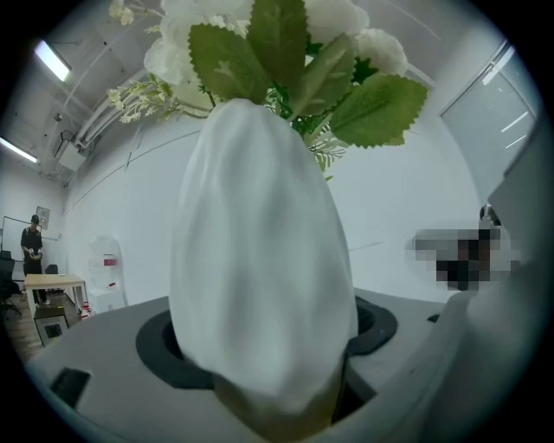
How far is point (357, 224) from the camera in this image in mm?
844

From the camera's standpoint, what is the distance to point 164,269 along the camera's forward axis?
31.18 inches

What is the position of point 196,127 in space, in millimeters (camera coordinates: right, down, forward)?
(-854, -986, 1060)

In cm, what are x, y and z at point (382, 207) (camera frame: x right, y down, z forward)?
(82.0, -11.4, 86.6)

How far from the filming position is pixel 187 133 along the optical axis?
3.439ft

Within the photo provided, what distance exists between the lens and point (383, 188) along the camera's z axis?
35.47 inches

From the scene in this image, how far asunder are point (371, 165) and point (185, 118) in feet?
6.78

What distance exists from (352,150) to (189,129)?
1646 millimetres

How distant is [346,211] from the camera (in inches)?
34.07

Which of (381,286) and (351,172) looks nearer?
(381,286)

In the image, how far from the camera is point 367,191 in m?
0.89

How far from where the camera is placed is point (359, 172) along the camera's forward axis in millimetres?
931

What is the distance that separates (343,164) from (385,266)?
33.39 inches

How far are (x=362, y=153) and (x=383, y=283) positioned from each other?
1084mm

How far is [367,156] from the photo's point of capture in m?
0.97

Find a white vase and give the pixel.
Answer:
(260,278)

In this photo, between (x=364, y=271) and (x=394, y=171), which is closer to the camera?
(x=364, y=271)
